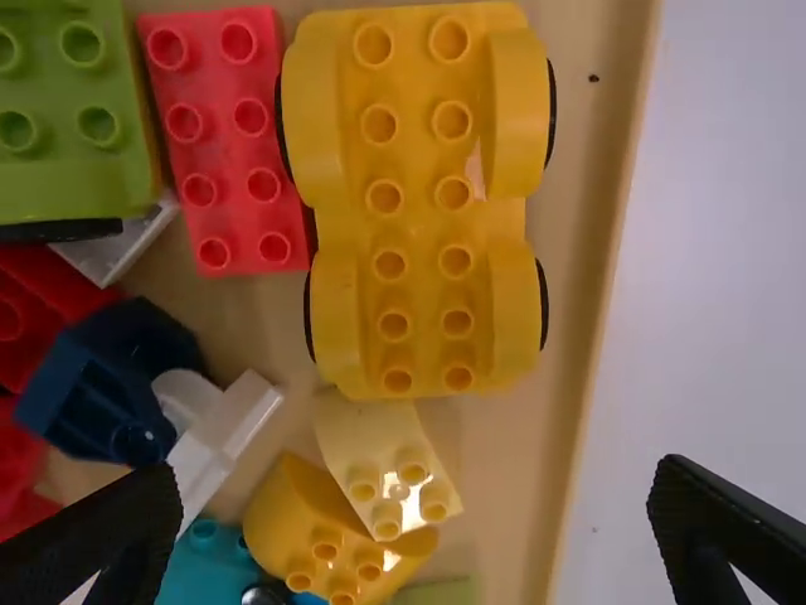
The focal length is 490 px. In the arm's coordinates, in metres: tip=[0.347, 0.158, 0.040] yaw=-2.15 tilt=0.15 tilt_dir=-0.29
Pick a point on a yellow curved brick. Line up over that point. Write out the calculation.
Yellow curved brick: at (306, 536)
Spot straight below the gripper: (422, 388)
Error right in the image: about -0.038 m
Error up in the image: about -0.056 m
Image right, in the arm's axes = (cos(yaw), sin(yaw)) = (cos(-2.15), sin(-2.15)) = (-0.547, -0.837)
Image up, in the arm's axes = (-sin(yaw), cos(yaw)) = (0.837, -0.547)
Move = error right * image right + error up * image up = -0.038 * (-0.547, -0.837) + (-0.056) * (0.837, -0.547) = (-0.026, 0.062) m
New position = tip + move = (0.347, 0.158) + (-0.026, 0.062) = (0.321, 0.220) m
Length of the move = sqrt((-0.026)^2 + 0.062^2) = 0.067 m
Lined up already (within 0.02 m)? 0.067 >= 0.02, so no
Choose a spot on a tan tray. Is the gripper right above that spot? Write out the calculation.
Tan tray: at (519, 437)
Spot straight below the gripper: (422, 388)
Error right in the image: about 0.032 m
Error up in the image: about -0.031 m
Image right, in the arm's axes = (cos(yaw), sin(yaw)) = (cos(-2.15), sin(-2.15)) = (-0.547, -0.837)
Image up, in the arm's axes = (-sin(yaw), cos(yaw)) = (0.837, -0.547)
Move = error right * image right + error up * image up = 0.032 * (-0.547, -0.837) + (-0.031) * (0.837, -0.547) = (-0.043, -0.010) m
New position = tip + move = (0.347, 0.158) + (-0.043, -0.010) = (0.304, 0.148) m
Length of the move = sqrt((-0.043)^2 + (-0.010)^2) = 0.044 m
Lined up (within 0.02 m)? 0.044 >= 0.02, so no
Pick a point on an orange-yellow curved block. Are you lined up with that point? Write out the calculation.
Orange-yellow curved block: at (418, 106)
Spot straight below the gripper: (422, 388)
Error right in the image: about 0.000 m
Error up in the image: about 0.072 m
Image right, in the arm's axes = (cos(yaw), sin(yaw)) = (cos(-2.15), sin(-2.15)) = (-0.547, -0.837)
Image up, in the arm's axes = (-sin(yaw), cos(yaw)) = (0.837, -0.547)
Move = error right * image right + error up * image up = 0.000 * (-0.547, -0.837) + 0.072 * (0.837, -0.547) = (0.060, -0.039) m
New position = tip + move = (0.347, 0.158) + (0.060, -0.039) = (0.407, 0.119) m
Length of the move = sqrt(0.060^2 + (-0.039)^2) = 0.072 m
Lined up (within 0.02 m)? 0.072 >= 0.02, so no
